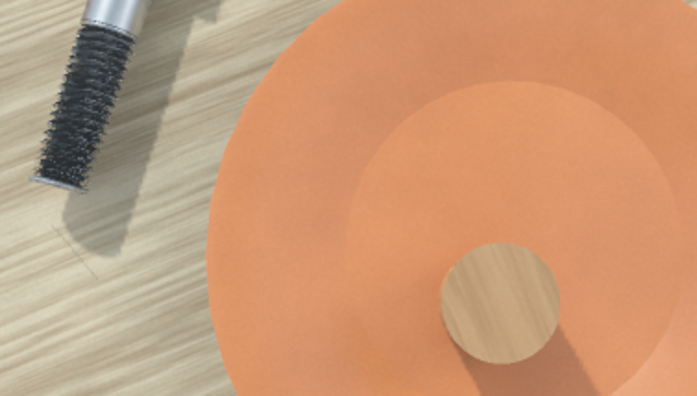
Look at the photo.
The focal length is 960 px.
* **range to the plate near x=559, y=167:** 12.9 inches
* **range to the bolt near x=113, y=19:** 12.7 inches
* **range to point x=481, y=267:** 10.8 inches
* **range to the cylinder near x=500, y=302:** 10.8 inches
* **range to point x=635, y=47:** 12.7 inches
